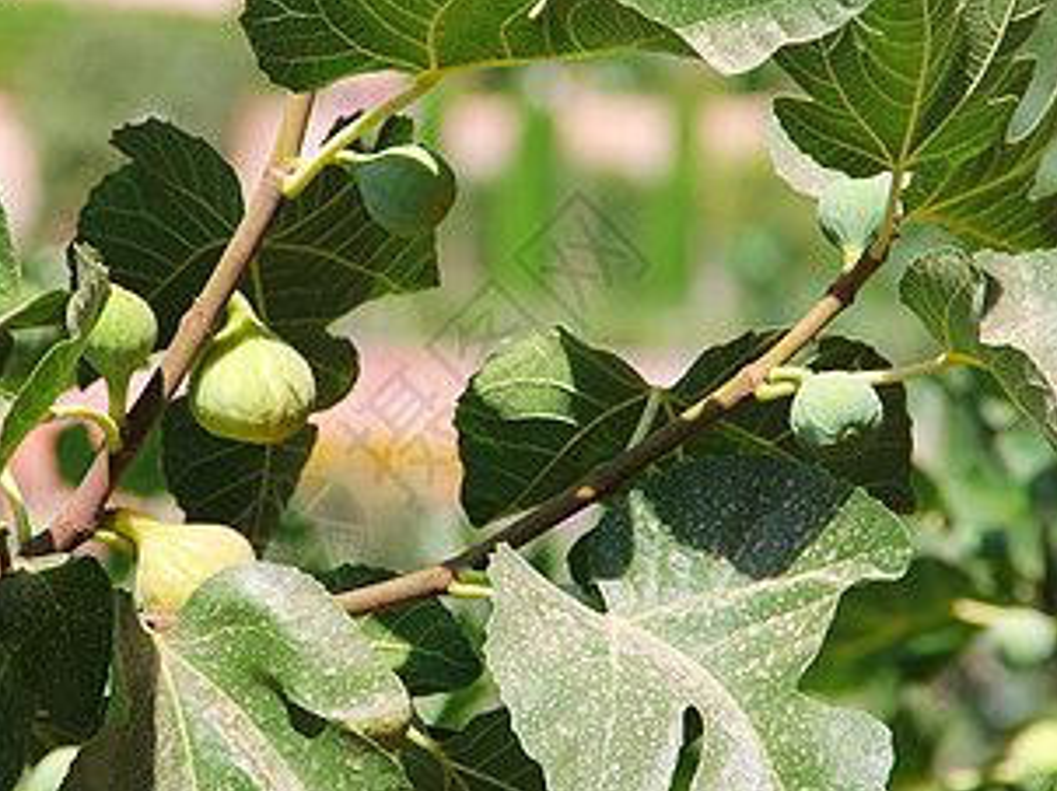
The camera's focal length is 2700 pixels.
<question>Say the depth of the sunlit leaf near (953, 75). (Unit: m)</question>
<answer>Somewhere near 0.814 meters.</answer>
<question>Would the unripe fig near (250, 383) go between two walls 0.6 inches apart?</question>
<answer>nope</answer>
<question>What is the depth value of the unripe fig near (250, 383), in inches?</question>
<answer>It's about 32.0 inches away.</answer>
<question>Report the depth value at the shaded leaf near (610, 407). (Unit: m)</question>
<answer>That's 0.899 meters.</answer>
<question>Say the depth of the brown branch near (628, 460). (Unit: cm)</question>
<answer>Roughly 84.9 centimeters from the viewpoint.</answer>
